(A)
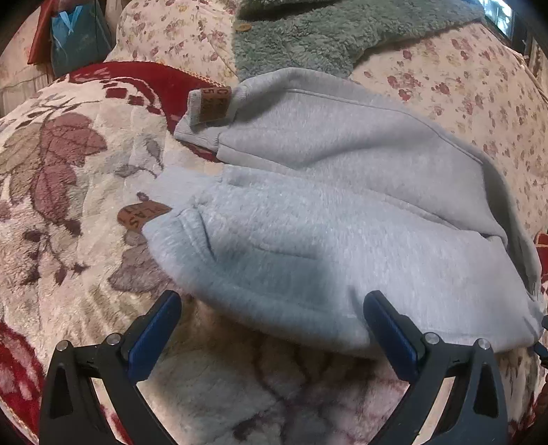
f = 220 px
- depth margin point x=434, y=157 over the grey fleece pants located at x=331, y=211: 3.5 inches
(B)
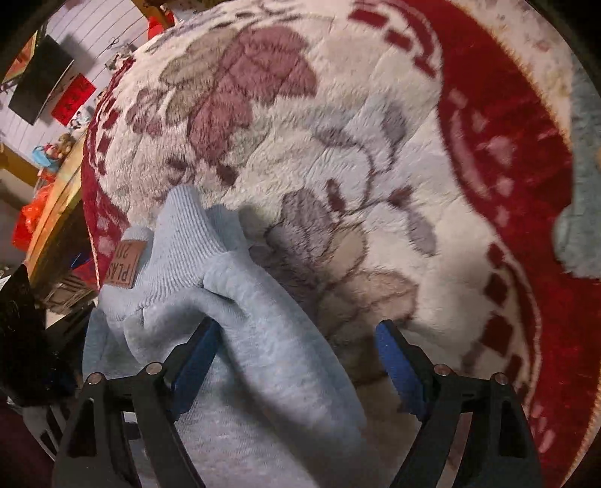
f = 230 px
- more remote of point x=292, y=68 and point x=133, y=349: Point x=292, y=68
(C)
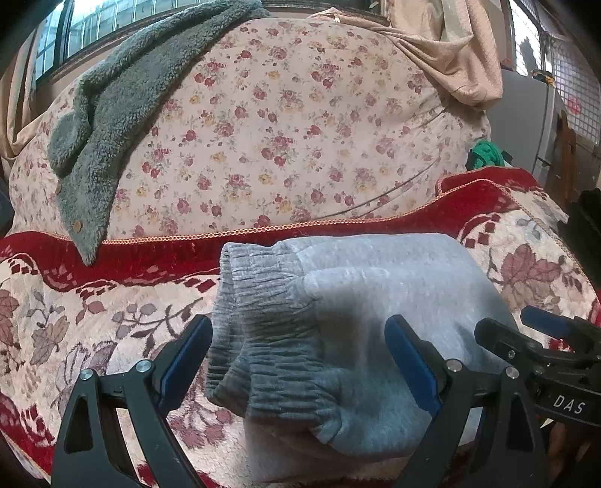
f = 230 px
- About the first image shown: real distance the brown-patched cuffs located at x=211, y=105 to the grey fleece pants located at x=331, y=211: 6.7 inches
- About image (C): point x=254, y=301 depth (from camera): 5.4 inches
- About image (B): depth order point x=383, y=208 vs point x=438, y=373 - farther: Point x=383, y=208
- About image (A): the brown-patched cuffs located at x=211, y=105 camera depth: 8.1 inches
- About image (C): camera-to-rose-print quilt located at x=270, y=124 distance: 16.1 inches
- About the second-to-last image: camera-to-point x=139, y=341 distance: 3.9 inches
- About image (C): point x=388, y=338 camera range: 4.1 inches
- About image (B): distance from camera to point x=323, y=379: 3.2 inches
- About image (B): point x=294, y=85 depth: 5.1 inches
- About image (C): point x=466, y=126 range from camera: 19.1 inches
